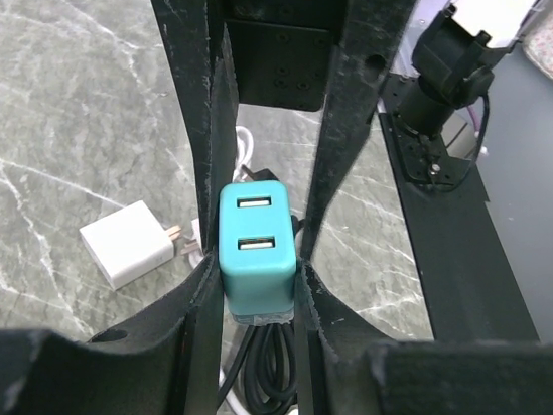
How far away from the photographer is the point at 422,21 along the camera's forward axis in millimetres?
709

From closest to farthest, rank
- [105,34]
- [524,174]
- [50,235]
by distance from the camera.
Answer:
1. [50,235]
2. [105,34]
3. [524,174]

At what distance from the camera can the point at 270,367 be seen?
1.021 ft

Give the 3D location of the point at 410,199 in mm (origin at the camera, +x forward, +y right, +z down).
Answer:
(458, 156, -9)

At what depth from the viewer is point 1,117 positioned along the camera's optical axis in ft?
1.29

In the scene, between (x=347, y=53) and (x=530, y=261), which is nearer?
(x=347, y=53)

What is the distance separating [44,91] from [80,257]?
0.681 ft

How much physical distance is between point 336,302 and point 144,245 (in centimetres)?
25.3

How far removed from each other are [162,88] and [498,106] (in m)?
0.50

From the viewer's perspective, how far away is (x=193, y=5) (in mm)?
118

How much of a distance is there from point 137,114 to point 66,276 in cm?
19.8

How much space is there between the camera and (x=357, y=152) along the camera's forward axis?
0.14 meters

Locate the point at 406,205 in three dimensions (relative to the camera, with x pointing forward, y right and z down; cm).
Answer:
(45.2, 14.9, -0.2)

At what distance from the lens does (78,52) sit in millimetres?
469

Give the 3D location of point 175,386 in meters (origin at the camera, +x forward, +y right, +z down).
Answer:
(0.064, -0.017, 0.030)

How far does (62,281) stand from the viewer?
12.55 inches

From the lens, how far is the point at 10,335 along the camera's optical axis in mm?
34

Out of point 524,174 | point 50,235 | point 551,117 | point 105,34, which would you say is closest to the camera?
point 50,235

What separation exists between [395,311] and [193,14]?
331 millimetres

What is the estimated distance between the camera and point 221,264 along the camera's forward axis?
129 mm

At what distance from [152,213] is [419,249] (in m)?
0.28

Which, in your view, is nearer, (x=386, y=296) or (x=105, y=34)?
(x=386, y=296)

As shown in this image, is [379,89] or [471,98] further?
[471,98]
